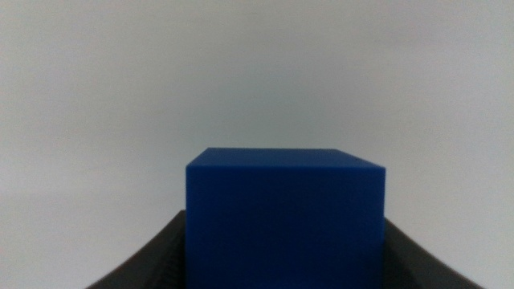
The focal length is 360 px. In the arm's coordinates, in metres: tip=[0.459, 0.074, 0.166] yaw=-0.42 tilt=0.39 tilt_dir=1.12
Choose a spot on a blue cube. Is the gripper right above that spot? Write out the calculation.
Blue cube: at (286, 217)
Going straight down, the gripper lands at: (277, 240)
Gap right in the image ≈ 0.003 m
Gap up in the image ≈ 0.008 m
Image right, in the arm's axes = (cos(yaw), sin(yaw)) = (cos(-0.42), sin(-0.42)) = (0.913, -0.408)
Image up, in the arm's axes = (-sin(yaw), cos(yaw)) = (0.408, 0.913)
Move = gap right × image right + gap up × image up = 0.003 × (0.913, -0.408) + 0.008 × (0.408, 0.913) = (0.006, 0.006) m
New position = tip + move = (0.459, 0.074) + (0.006, 0.006) = (0.465, 0.080) m
Length of the move = √(0.006² + 0.006²) = 0.008 m
Lined up (within 0.02 m)? 0.008 < 0.02, so yes
